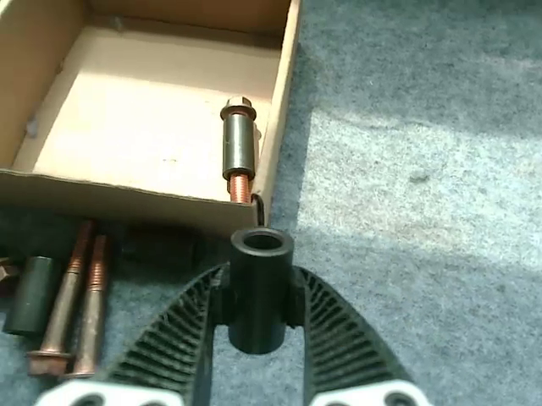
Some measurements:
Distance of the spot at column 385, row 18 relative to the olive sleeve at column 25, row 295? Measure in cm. Roughly 27.8 cm.
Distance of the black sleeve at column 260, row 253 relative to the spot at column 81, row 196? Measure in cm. Roughly 11.1 cm.
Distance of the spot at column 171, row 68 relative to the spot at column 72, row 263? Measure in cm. Roughly 13.5 cm.
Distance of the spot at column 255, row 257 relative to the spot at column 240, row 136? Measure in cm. Roughly 11.9 cm.
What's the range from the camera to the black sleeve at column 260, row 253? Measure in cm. Somewhere near 10.0 cm.
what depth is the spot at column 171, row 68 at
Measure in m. 0.247 m from the camera.
